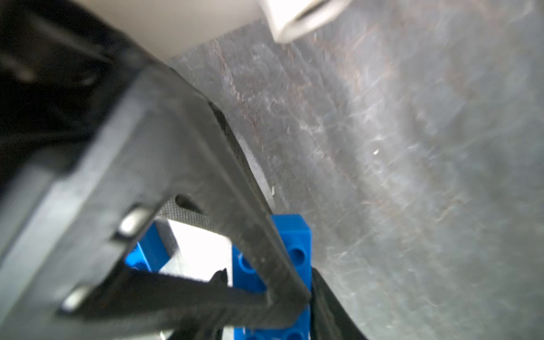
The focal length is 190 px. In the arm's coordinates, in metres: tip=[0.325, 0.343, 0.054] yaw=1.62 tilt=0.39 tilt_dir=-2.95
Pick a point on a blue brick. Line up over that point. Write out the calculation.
Blue brick: at (297, 235)
Where the gripper would land: (268, 278)
Error right in the image ≈ 0.012 m
Error up in the image ≈ 0.027 m
Image right, in the arm's axes = (cos(yaw), sin(yaw)) = (cos(1.62), sin(1.62)) = (-0.049, 0.999)
Image up, in the arm's axes = (-sin(yaw), cos(yaw)) = (-0.999, -0.049)
Move = error right × image right + error up × image up = 0.012 × (-0.049, 0.999) + 0.027 × (-0.999, -0.049) = (-0.028, 0.011) m
Goal = tip + move = (0.325, 0.343) + (-0.028, 0.011) = (0.297, 0.354) m
Length of the move = √((-0.028)² + 0.011²) = 0.030 m
Lined up before moving (within 0.02 m)? 0.030 ≥ 0.02, so no
